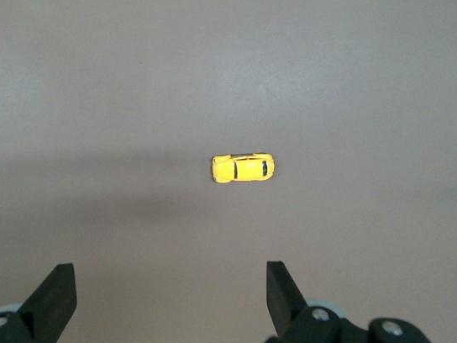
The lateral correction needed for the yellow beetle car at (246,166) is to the right.
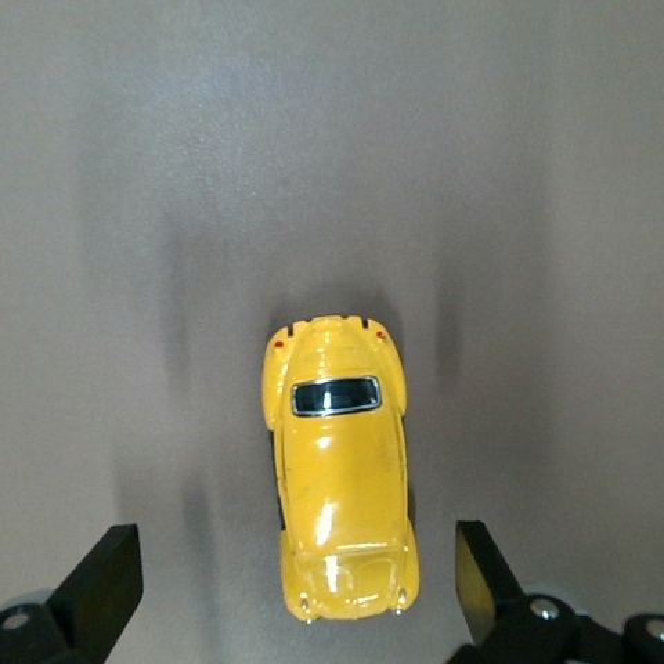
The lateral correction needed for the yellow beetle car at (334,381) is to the right.
